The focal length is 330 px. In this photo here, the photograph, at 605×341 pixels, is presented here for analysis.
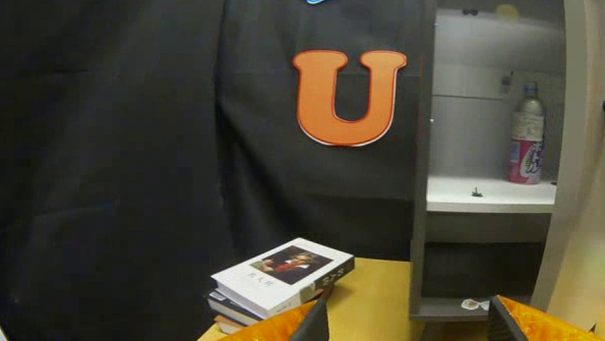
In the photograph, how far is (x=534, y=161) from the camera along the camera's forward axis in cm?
42.4

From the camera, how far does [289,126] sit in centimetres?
89.9

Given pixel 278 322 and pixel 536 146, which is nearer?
pixel 278 322

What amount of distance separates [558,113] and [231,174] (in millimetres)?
888

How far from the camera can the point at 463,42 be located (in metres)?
0.547

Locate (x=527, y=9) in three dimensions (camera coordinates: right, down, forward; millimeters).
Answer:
(438, -396, 482)

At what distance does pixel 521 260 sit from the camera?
0.505 metres

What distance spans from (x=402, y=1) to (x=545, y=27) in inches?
16.06

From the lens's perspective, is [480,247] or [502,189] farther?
[480,247]

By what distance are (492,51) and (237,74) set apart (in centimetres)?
69.6

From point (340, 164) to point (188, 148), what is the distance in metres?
0.424

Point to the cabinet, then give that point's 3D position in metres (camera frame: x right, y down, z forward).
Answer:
[472,98], at (0.327, -0.165, 0.561)

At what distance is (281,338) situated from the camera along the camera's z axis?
0.380 feet

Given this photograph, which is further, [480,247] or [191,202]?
[191,202]

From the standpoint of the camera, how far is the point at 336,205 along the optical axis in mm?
885

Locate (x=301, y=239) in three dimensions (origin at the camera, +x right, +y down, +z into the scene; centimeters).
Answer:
(-0.9, 17.9, 73.9)

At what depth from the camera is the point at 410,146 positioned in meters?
0.789

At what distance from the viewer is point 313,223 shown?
91.9 cm
